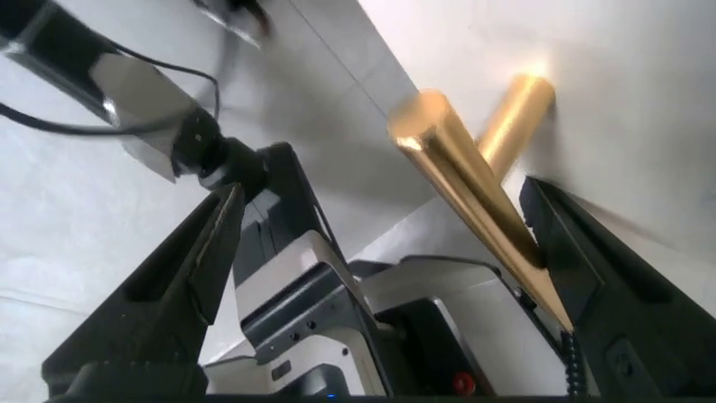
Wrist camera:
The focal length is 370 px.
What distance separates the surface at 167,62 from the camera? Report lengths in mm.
637 mm

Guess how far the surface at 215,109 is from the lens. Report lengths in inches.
28.3 in

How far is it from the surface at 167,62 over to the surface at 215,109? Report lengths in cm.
11.6 cm

